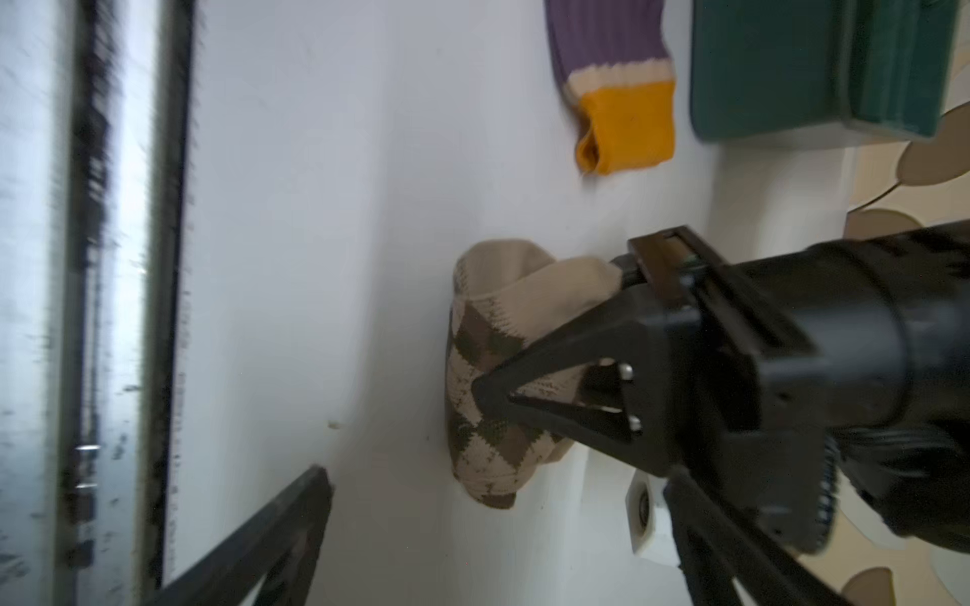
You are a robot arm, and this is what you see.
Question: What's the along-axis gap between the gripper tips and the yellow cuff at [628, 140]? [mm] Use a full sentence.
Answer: To be level with the yellow cuff at [628, 140], the gripper must still advance 143 millimeters.

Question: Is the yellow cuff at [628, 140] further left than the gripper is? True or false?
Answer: false

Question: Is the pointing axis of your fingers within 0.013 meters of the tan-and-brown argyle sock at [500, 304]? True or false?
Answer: false

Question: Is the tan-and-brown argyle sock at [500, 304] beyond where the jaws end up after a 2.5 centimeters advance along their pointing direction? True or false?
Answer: true

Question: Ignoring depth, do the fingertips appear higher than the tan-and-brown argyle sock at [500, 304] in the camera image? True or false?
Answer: False.

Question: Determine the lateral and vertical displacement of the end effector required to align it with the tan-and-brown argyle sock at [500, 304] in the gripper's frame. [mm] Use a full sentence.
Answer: To center the tan-and-brown argyle sock at [500, 304] on the tool axis, the gripper moves 3 millimeters right and 28 millimeters up.

